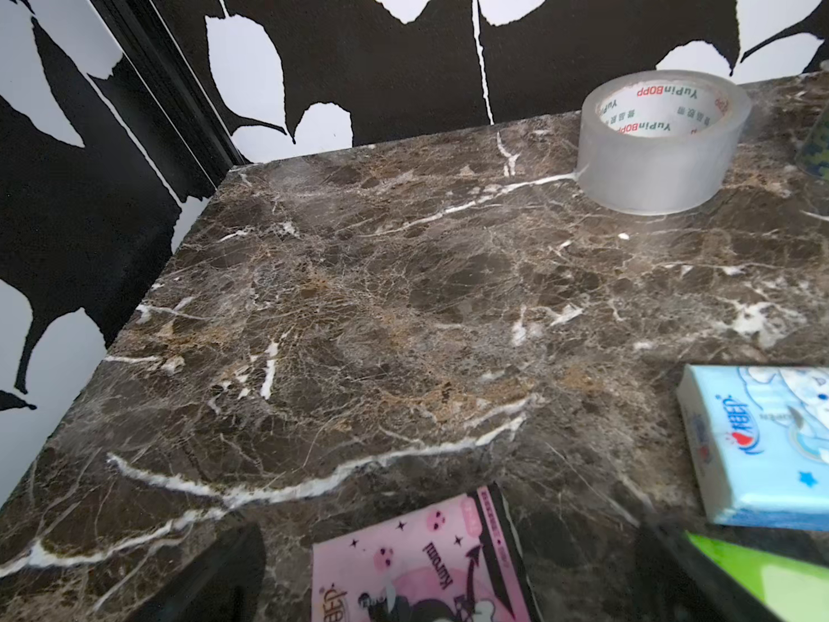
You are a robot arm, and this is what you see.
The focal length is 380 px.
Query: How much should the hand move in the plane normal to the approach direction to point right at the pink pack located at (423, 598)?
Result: It's 0.4 in to the left and 1.5 in down.
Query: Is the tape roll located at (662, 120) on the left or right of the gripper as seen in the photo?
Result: My answer: right.
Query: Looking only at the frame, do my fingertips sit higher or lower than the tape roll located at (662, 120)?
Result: In the frame, the fingertips appear lower than the tape roll located at (662, 120).
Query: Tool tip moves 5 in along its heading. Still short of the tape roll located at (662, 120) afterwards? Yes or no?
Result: Yes
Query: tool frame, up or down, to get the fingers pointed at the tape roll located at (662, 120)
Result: It's up.
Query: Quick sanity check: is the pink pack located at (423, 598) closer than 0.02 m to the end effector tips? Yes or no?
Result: No
